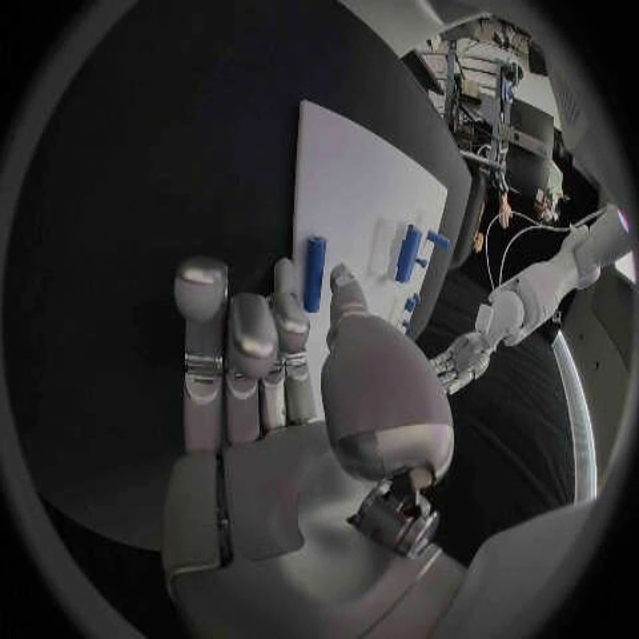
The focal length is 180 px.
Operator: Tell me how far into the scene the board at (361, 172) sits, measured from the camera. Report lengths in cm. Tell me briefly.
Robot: 13.2 centimeters or so.
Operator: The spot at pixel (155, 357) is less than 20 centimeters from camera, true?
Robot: Yes.
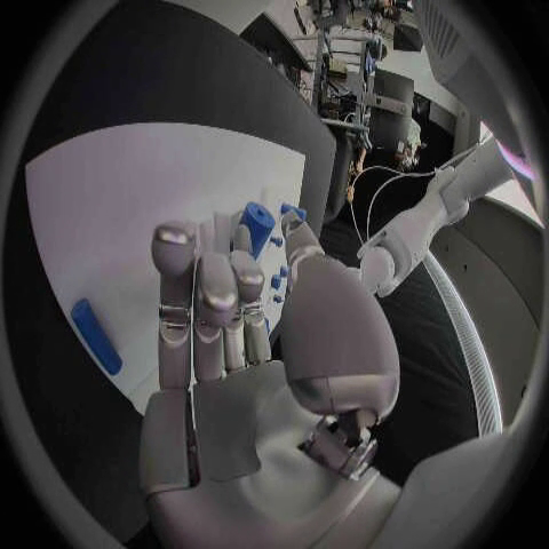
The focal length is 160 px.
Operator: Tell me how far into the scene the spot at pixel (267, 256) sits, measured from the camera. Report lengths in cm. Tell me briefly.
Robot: 26.0 centimeters or so.
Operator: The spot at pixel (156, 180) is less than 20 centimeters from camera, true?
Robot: Yes.
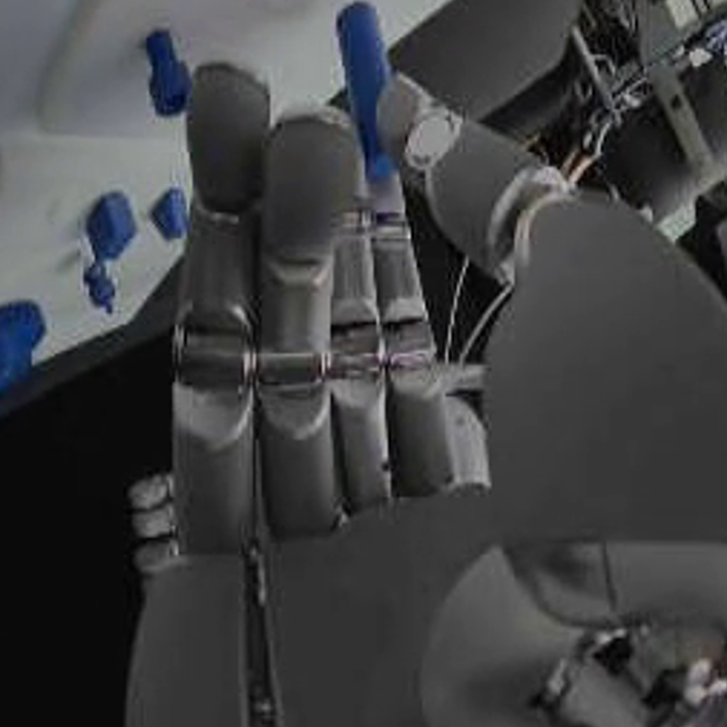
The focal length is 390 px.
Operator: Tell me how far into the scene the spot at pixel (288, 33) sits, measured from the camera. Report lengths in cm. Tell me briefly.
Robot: 13.2 centimeters or so.
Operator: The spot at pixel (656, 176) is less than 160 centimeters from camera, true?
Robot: Yes.
